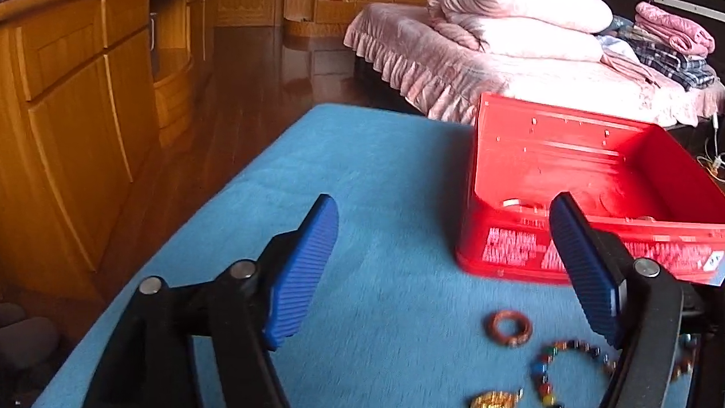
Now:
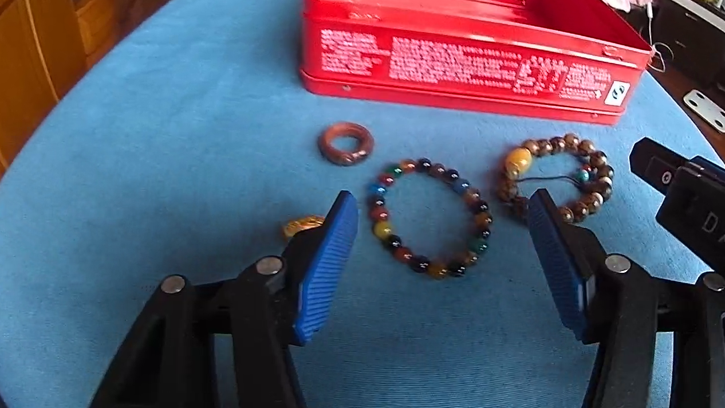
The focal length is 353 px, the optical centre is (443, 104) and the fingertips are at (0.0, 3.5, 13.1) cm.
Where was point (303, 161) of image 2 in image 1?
[473, 343]
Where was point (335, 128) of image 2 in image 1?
[500, 314]
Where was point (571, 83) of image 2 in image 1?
[681, 259]
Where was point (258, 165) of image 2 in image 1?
[432, 347]
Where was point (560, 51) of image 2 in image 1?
[676, 238]
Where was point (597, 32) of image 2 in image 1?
[699, 208]
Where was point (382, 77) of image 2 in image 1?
[535, 267]
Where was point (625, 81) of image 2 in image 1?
[721, 250]
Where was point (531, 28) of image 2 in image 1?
[655, 226]
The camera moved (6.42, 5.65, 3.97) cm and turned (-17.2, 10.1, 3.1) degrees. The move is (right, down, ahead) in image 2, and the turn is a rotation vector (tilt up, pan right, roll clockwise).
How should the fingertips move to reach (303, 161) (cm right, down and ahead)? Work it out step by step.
Match in image 1: (473, 343)
Lens distortion: too large to triangulate
Depth ≈ 17.6 cm
Right of the camera ≈ -7.5 cm
Down from the camera ≈ 3.0 cm
From the fingertips = (right, down, depth) − fingertips = (-7.5, 3.0, 17.6) − (0.0, 3.5, 13.1) = (-7.5, -0.5, 4.5) cm
Between the fingers? no
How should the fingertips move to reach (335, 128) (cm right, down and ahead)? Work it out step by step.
Match in image 1: (500, 314)
Lens distortion: too large to triangulate
Depth ≈ 19.1 cm
Right of the camera ≈ -6.0 cm
Down from the camera ≈ 1.4 cm
From the fingertips = (right, down, depth) − fingertips = (-6.0, 1.4, 19.1) − (0.0, 3.5, 13.1) = (-6.0, -2.1, 6.0) cm
Between the fingers? no
